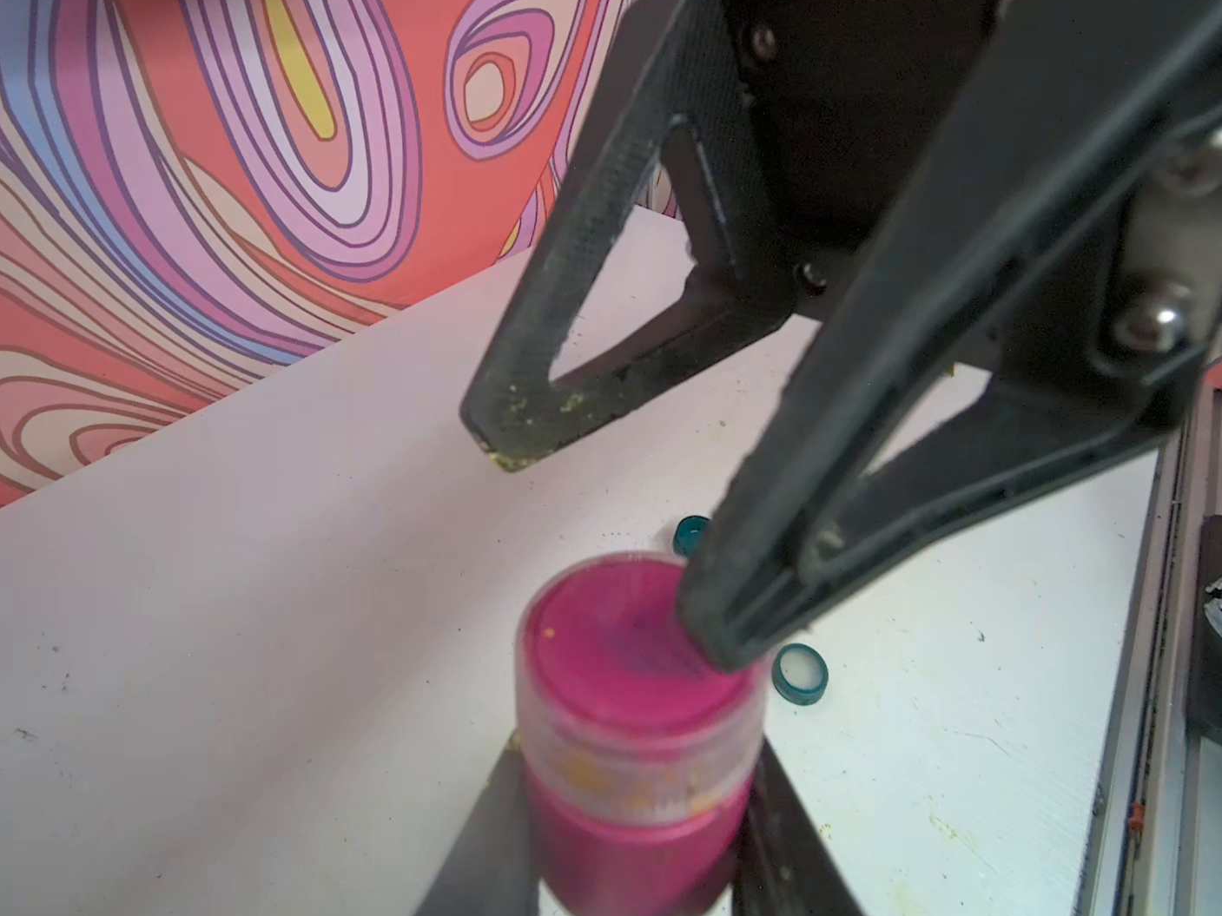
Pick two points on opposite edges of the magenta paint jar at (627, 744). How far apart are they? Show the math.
Real span ≈ 3.1 cm
Edges: (521, 748), (761, 741)
Span in pixels = √((761 − 521)² + (748 − 741)²) = 240 px
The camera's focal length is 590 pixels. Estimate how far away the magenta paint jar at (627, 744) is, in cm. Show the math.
Distance = focal length × real span / span in pixels = 590 × 3.1 / 240 = 7.6 cm
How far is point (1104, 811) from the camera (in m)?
0.326
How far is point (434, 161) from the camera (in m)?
0.650
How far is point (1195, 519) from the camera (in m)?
0.472
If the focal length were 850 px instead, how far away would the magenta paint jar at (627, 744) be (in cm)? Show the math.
Distance = focal length × real span / span in pixels = 850 × 3.1 / 240 = 11.0 cm
